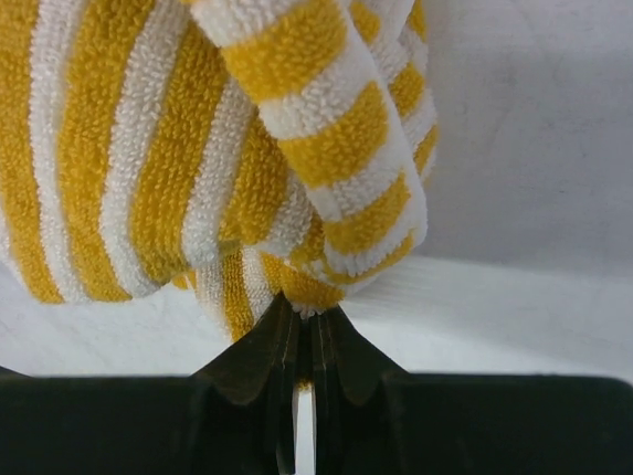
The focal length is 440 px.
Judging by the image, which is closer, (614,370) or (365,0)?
(365,0)

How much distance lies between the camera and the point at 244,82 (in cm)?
8.3

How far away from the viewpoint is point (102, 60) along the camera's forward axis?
0.325 feet

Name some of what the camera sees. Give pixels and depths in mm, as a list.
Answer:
- towel (177, 146): 104 mm

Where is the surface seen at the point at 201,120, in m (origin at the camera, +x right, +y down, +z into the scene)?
(-0.027, -0.027, 0.101)

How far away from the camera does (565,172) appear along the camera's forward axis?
0.119 meters

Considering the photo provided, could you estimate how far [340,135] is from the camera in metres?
0.082

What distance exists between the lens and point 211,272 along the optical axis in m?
0.142

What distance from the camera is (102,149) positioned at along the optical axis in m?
0.108

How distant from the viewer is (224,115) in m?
0.100

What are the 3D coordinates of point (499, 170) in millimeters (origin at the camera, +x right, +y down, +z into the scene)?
(52, -19, 125)

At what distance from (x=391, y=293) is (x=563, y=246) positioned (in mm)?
63

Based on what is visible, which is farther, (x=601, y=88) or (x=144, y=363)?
(x=144, y=363)

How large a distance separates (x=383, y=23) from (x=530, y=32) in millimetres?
36

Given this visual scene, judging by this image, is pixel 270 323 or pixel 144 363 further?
pixel 144 363

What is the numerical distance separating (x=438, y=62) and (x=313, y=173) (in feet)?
0.171

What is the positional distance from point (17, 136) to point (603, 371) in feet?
0.675

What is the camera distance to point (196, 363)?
27.2 centimetres
